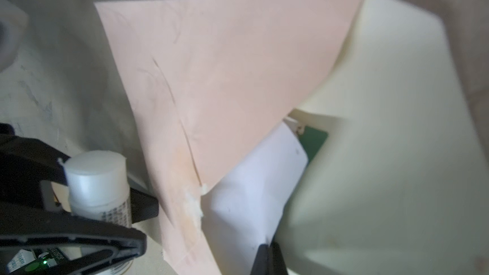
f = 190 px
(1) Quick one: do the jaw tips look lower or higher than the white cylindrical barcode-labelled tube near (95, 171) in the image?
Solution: Lower.
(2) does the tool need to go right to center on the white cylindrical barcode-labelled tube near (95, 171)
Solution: No.
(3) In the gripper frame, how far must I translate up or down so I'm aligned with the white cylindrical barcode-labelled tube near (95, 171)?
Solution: 1.4 in up.
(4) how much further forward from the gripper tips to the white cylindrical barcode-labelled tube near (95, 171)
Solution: About 0.7 in.
